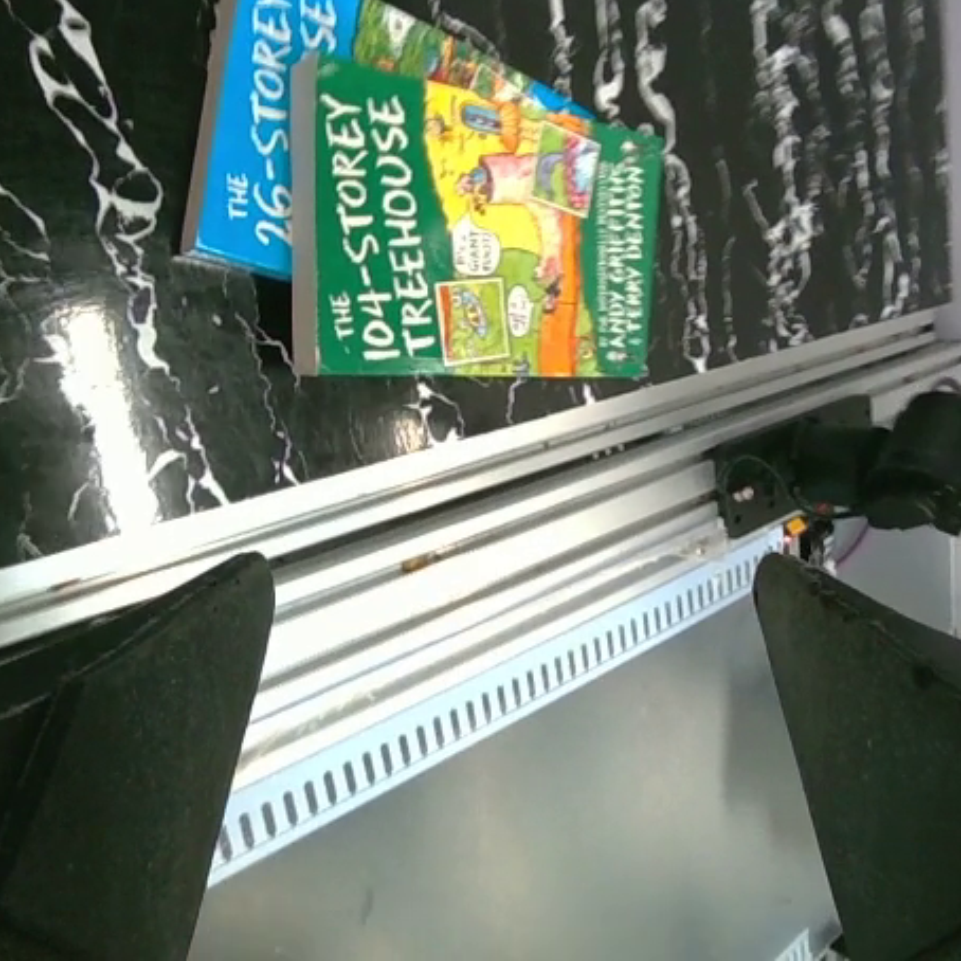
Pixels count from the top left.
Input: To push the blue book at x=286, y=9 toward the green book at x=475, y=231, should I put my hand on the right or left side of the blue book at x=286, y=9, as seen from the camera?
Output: left
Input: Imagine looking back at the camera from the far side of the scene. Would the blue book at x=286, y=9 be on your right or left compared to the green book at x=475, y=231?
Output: right
